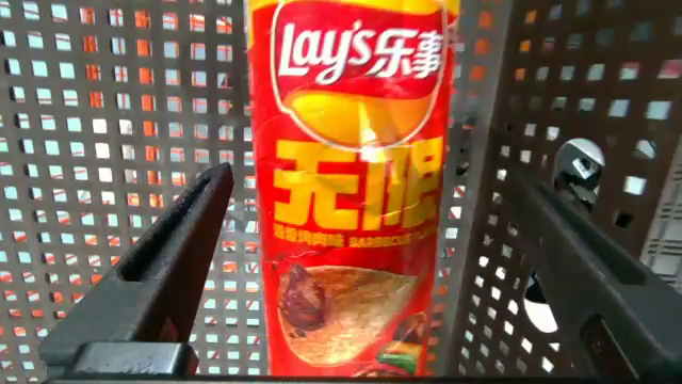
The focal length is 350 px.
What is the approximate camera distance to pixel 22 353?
0.604 feet

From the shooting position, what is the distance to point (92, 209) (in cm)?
16.4

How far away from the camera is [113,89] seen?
14.8 cm

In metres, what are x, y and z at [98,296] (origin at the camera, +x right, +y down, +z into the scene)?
(-0.052, 0.020, 0.074)

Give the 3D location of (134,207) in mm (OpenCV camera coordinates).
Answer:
(-98, 4, 164)

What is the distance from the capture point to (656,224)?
10.0cm

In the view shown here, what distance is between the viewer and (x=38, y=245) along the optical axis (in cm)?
16.8

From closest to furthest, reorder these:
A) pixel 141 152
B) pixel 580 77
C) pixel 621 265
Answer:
1. pixel 621 265
2. pixel 580 77
3. pixel 141 152

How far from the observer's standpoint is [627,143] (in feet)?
0.349

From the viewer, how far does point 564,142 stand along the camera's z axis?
12.8 centimetres

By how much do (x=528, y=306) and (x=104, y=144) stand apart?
0.634ft

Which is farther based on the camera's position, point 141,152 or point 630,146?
point 141,152

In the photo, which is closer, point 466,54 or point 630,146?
point 630,146

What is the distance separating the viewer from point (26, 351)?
0.184 meters

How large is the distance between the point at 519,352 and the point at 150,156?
18.0 cm

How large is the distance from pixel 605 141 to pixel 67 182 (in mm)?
214

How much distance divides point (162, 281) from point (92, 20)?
0.124 m

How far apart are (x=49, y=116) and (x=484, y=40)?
188mm

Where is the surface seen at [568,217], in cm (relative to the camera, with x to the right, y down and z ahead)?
(6.3, 0.5, 10.1)

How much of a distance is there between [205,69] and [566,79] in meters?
0.139

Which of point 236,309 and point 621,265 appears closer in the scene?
point 621,265

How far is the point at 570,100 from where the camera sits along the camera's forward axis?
125 mm

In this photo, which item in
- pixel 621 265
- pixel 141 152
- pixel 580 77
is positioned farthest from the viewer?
pixel 141 152
